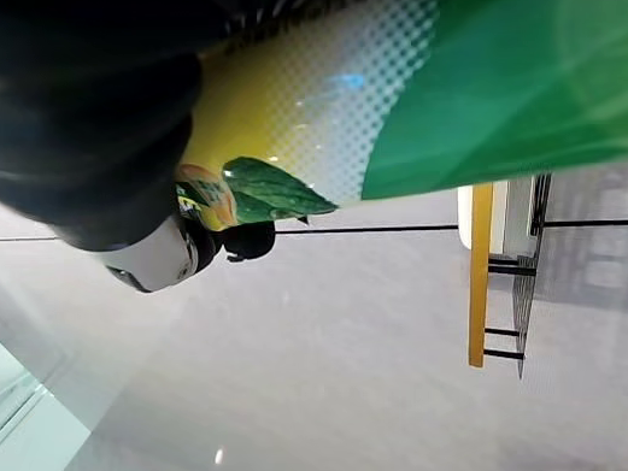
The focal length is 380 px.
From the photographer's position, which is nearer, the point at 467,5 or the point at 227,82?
the point at 467,5

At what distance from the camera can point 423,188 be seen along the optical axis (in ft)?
0.341

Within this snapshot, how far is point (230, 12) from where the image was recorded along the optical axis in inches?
2.99

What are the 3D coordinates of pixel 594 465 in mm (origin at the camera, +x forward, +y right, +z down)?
(703, 479, 396)

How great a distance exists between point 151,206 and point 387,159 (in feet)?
0.192

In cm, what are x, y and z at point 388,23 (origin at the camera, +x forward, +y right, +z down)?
(9.0, 1.7, -4.9)

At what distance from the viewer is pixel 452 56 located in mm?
89

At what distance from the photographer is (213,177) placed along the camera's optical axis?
0.100 metres

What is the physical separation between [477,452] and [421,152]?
0.901 meters

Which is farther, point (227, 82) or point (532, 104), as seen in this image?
point (227, 82)

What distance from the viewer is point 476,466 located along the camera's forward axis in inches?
32.98

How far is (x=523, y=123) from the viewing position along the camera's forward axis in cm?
9.3

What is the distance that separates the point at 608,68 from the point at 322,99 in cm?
6.1

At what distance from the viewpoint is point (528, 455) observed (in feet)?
2.482

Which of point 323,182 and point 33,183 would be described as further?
point 323,182

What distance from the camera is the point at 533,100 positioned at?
0.298 feet

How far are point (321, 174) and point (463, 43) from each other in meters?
0.045

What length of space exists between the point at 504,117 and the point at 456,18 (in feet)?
0.079

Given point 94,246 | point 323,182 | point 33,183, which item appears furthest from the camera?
point 323,182

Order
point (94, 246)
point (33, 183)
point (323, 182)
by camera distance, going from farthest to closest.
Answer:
point (323, 182) → point (94, 246) → point (33, 183)

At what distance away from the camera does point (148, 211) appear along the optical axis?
0.287 feet

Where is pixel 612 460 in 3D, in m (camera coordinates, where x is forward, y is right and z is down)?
(0.677, 0.491, 0.373)
